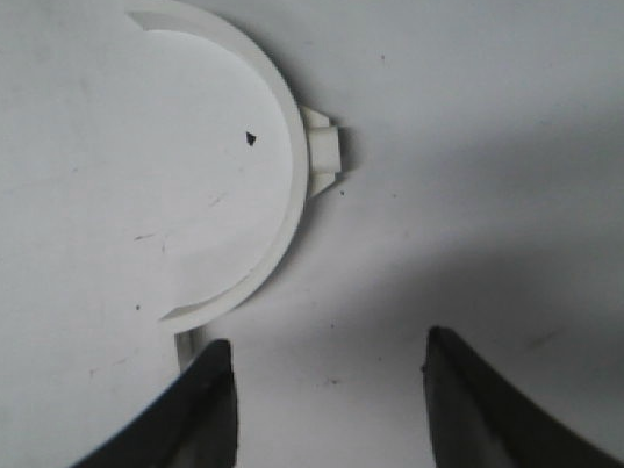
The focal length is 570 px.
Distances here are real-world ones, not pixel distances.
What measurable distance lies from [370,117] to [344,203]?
0.04m

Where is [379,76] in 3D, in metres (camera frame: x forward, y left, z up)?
(0.233, -0.028, 0.065)

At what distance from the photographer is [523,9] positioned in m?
0.23

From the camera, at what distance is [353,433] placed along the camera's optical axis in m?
0.24

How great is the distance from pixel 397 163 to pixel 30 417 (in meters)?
0.18

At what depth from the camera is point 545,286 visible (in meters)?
0.23

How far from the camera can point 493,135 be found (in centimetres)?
23.1

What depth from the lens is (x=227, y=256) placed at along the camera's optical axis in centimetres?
23.6

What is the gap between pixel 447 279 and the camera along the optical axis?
23.3 cm

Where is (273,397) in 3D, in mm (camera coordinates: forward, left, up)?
(236, 16, -67)

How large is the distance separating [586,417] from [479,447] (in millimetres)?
179

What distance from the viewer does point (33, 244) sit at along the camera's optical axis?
0.24m

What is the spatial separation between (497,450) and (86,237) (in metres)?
0.20

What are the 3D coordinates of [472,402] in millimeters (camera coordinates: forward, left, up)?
(85, -24, -25)

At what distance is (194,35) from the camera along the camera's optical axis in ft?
0.77

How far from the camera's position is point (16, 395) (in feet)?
0.79

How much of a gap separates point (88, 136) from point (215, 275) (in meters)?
0.08

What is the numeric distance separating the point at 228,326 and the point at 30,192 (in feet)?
0.32
